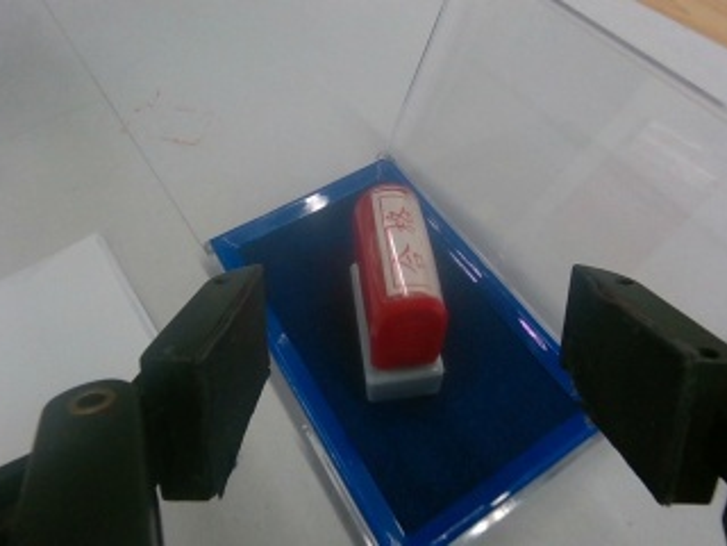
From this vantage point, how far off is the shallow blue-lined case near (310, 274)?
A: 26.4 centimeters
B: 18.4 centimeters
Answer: B
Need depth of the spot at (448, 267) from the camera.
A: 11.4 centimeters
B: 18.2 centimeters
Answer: B
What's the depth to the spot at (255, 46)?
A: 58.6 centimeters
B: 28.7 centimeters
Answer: B
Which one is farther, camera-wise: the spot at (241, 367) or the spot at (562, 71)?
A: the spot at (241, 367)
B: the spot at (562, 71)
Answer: B
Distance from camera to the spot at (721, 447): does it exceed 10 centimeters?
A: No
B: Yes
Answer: A
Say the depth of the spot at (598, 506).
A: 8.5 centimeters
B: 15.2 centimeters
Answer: B
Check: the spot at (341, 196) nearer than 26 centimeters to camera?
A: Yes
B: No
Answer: A
